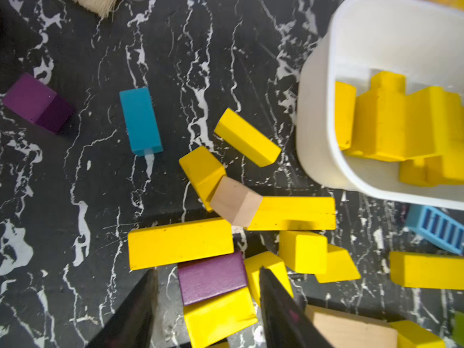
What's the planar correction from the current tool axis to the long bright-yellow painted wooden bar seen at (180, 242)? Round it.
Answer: left by 0.03 m; down by 0.04 m
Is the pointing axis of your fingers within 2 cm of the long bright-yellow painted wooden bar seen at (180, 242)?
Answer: no
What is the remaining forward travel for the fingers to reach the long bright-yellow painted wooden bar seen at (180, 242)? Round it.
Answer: about 0.06 m
